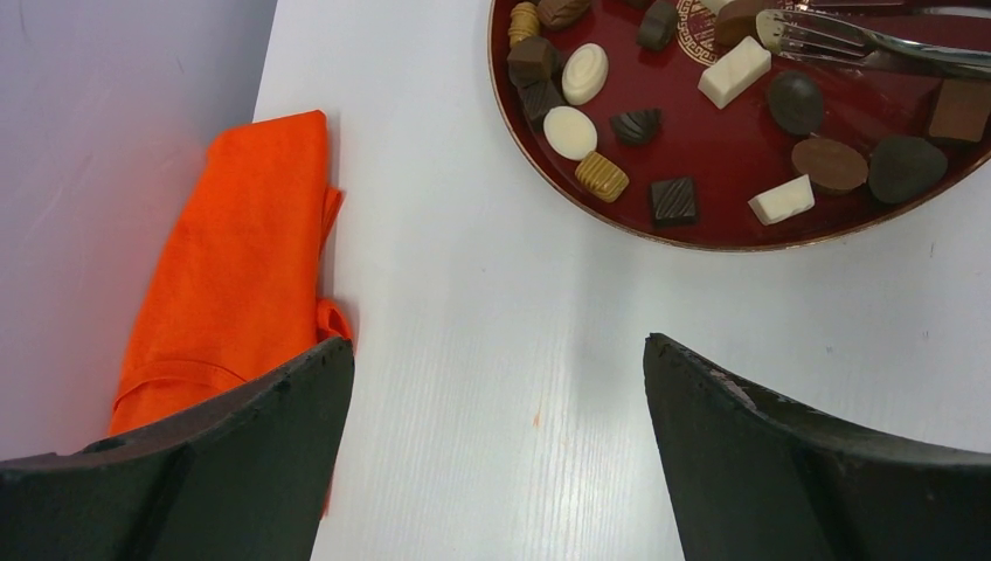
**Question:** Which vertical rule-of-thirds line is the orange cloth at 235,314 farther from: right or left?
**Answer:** Right

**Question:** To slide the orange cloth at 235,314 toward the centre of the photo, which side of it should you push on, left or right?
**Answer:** Left

